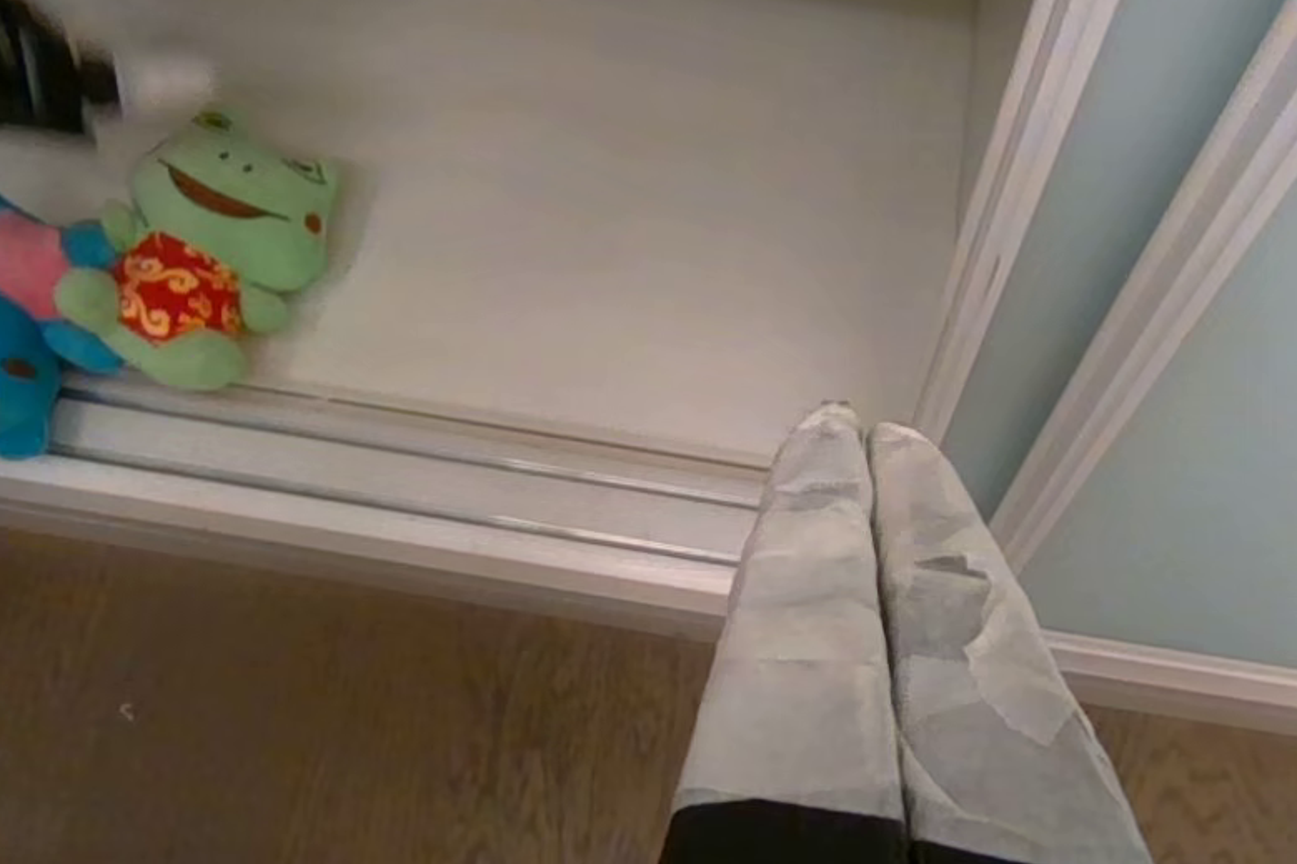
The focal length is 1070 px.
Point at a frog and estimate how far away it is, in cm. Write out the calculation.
Location: (217, 232)
Endpoints: (125, 361), (278, 151)
Apparent size = √((278 - 125)² + (361 - 151)²) = 260 px
Real size ≈ 17.4 cm
Depth = focal length · real size / apparent size = 1070 · 17.4 / 260 = 71.6 cm
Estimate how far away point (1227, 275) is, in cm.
36.3
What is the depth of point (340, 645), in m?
0.76
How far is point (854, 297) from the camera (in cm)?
81.1
